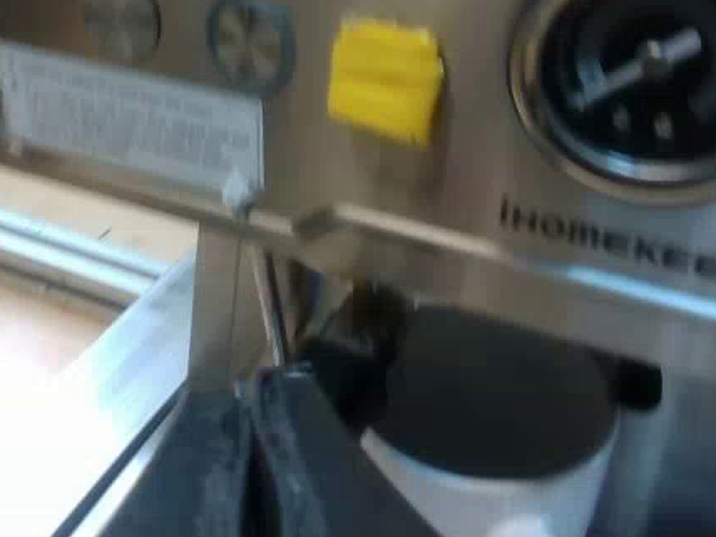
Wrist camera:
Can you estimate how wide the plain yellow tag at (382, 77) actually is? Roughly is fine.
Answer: The plain yellow tag at (382, 77): about 21 millimetres.
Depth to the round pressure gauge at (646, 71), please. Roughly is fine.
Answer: Depth: 175 millimetres.
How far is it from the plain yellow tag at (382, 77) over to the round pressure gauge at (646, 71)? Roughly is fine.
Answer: About 45 millimetres apart.
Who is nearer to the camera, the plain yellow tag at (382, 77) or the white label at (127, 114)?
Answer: The plain yellow tag, I think.
